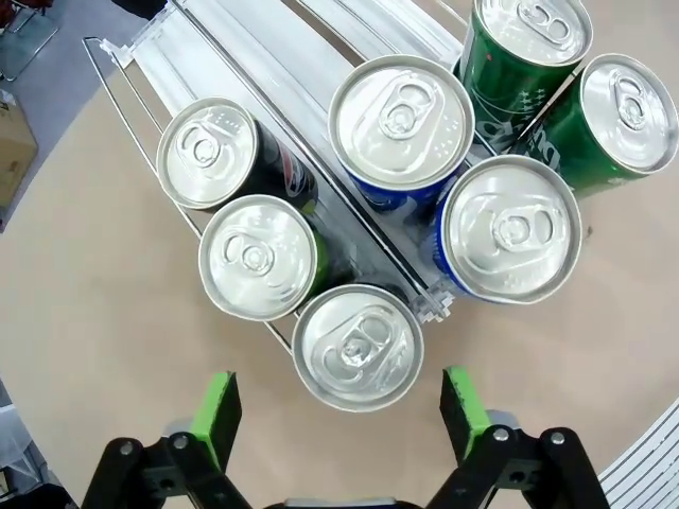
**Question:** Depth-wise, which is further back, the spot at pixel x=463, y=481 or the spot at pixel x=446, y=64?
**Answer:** The farther one is the spot at pixel x=446, y=64.

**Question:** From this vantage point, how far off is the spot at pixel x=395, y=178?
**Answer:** It's about 12.7 centimeters away.

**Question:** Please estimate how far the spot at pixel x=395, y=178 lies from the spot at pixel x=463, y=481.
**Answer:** About 9.6 centimeters.

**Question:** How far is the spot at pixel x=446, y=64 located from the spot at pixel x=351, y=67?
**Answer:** About 7.2 centimeters apart.

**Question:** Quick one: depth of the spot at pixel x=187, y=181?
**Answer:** It's about 16.0 centimeters away.

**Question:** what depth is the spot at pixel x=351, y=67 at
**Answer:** I'd estimate 26.7 centimeters.

